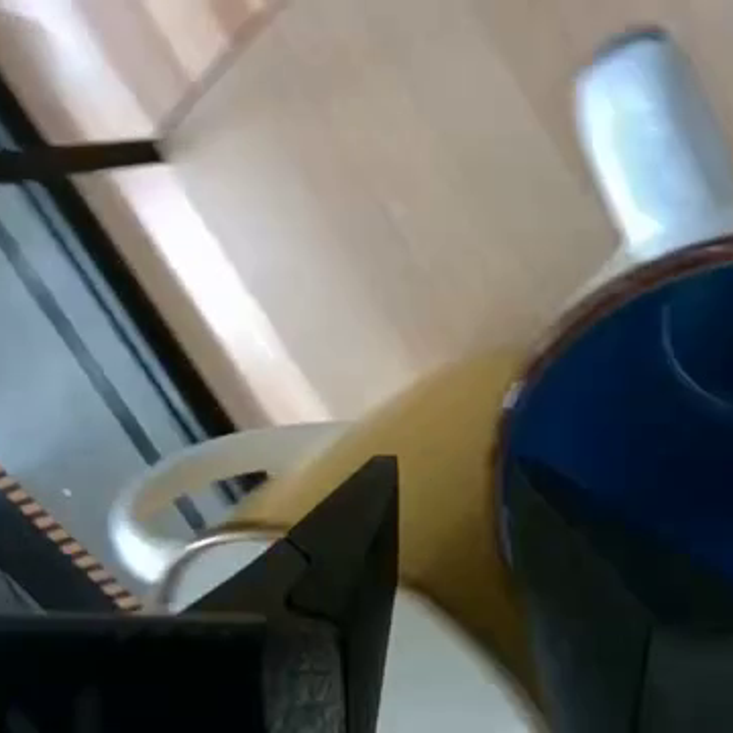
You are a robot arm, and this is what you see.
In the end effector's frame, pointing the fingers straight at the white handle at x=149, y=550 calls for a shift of 0.070 m left and 0.038 m down.
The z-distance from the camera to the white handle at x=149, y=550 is 0.157 m.
